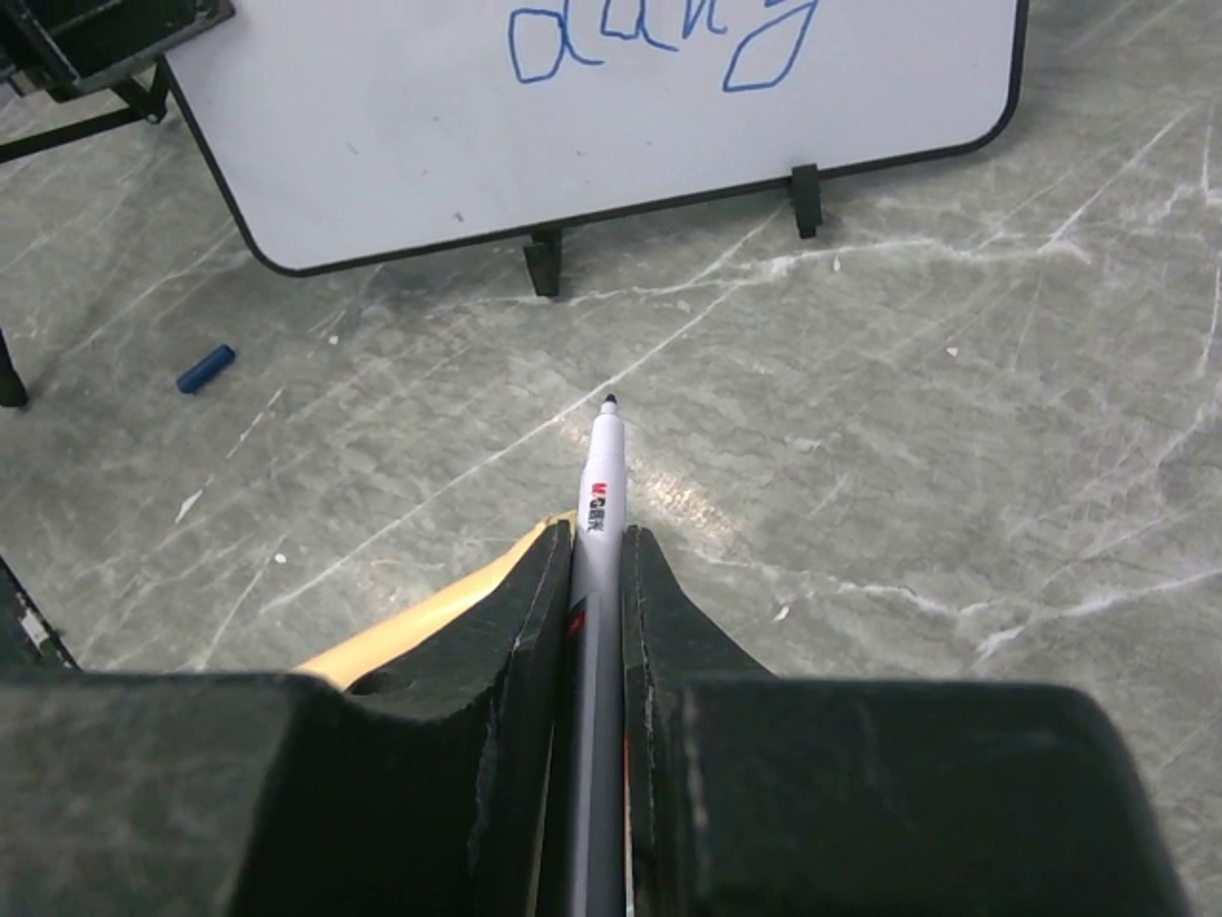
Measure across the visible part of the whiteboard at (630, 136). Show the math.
Physical size ≈ 41.4 cm
Opposite edges: (197, 136), (990, 136)
Size in pixels = 990 - 197 = 793 px
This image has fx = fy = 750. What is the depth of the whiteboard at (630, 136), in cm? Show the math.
Depth = focal length · physical size / size in pixels = 750 · 41.4 / 793 = 39.2 cm
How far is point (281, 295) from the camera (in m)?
0.511
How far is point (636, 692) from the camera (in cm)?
7.6
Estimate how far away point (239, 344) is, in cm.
50.7
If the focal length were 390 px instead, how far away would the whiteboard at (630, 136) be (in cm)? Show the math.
Depth = focal length · physical size / size in pixels = 390 · 41.4 / 793 = 20.4 cm
